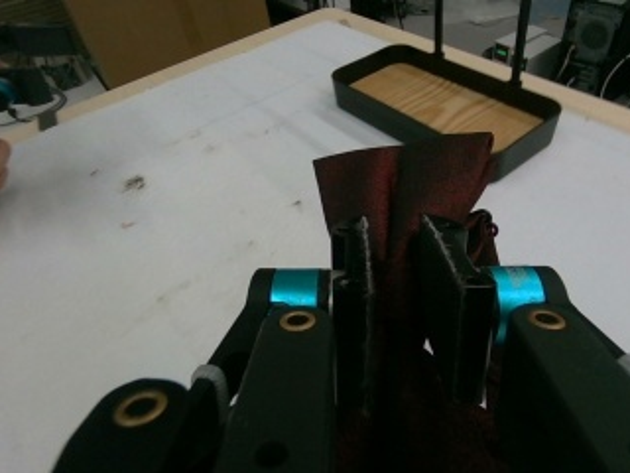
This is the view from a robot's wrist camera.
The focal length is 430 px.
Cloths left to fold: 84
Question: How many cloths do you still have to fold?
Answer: I have 84 cloths left to fold.

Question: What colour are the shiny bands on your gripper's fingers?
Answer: Bright blue

Question: How far does the surface at x=73, y=150 lie from the point of view of this shot? Roughly is fine. Don't use digits.
Answer: Four hundred fifty-three millimetres

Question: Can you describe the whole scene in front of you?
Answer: My black gripper is around a dark red piece of fabric above a white work surface with a light wooden edge. Behind it is a black-rimmed tray with a wood-grain base and upright black posts. Cardboard and some equipment are visible in the background.

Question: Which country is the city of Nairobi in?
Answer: Nairobi is in Kenya.

Question: Compared with the surface at x=339, y=288, is the dark red folded cloth at x=426, y=172 closer to the camera? (Y/N)
Answer: N

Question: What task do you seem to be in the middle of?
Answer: Gripping or handling a piece of fabric

